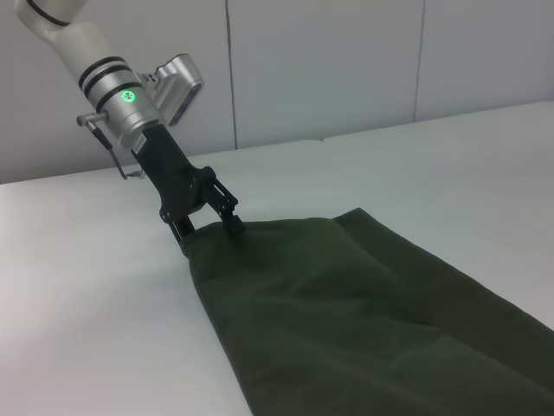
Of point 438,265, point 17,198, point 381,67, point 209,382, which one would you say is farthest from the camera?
point 381,67

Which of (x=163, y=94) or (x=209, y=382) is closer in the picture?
(x=209, y=382)

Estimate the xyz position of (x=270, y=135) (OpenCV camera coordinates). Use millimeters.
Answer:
(-23, -143, 1017)

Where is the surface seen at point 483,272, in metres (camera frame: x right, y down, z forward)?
(0.208, 0.065, 0.547)

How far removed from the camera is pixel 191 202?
571 mm

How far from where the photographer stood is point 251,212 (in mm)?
712

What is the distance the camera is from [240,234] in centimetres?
61.6

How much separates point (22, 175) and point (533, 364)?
809 mm

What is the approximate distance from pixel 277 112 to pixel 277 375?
669 mm

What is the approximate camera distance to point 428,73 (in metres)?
1.085

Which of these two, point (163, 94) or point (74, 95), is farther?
point (74, 95)

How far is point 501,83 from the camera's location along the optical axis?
116.2 cm

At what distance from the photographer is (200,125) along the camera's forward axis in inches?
37.76

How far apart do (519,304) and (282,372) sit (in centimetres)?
23.7

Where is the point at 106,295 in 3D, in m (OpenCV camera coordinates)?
(-0.178, 0.088, 0.533)

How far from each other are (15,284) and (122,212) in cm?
19.3

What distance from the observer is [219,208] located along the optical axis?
0.572m

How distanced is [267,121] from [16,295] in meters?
0.581

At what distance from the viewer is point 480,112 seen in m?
1.166

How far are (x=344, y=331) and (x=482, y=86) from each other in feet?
2.849

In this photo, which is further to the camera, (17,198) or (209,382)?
(17,198)

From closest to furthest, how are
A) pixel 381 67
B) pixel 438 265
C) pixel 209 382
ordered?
pixel 209 382
pixel 438 265
pixel 381 67

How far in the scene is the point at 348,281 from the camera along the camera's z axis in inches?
21.13
